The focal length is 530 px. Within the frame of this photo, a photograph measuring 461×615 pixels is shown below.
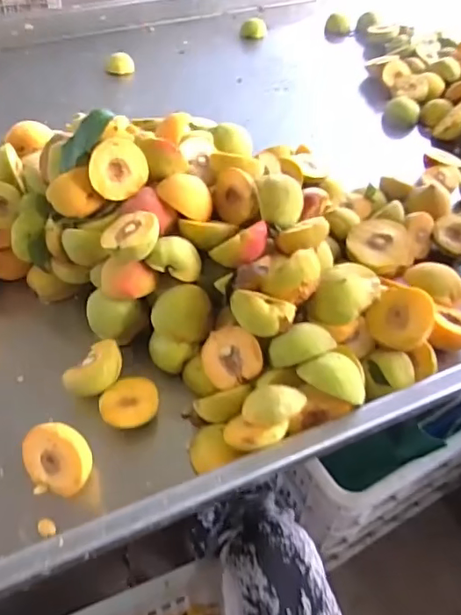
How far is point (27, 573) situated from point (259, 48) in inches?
44.42

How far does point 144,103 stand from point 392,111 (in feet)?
1.474

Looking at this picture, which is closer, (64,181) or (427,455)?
(64,181)

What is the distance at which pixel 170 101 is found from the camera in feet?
3.332

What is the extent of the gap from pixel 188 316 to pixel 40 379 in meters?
0.176

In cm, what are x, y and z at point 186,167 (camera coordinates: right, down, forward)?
(-4.9, -15.5, 59.6)

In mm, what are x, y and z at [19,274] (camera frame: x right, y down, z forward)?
(-252, -40, 636)

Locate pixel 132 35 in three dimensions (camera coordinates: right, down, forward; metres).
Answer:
(-0.216, -0.596, 1.188)

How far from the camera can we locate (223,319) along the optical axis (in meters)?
0.547

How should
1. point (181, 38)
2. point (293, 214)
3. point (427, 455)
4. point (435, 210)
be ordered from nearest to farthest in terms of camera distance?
point (293, 214) < point (427, 455) < point (435, 210) < point (181, 38)

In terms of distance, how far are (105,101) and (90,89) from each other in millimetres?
44

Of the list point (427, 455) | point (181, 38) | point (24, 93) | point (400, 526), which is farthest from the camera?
point (181, 38)

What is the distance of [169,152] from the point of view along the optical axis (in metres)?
0.578

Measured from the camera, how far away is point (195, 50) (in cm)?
114.7

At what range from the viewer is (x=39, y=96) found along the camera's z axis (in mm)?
1022

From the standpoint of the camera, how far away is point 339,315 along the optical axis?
0.521 m

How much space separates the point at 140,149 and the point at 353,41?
2.873ft

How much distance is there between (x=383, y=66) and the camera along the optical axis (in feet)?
3.377

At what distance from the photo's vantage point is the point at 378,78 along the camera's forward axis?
1.037 m

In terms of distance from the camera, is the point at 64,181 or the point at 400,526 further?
the point at 400,526

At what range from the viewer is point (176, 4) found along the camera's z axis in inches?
47.86

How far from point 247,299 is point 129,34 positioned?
94.3 centimetres

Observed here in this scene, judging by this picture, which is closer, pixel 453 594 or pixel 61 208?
pixel 61 208
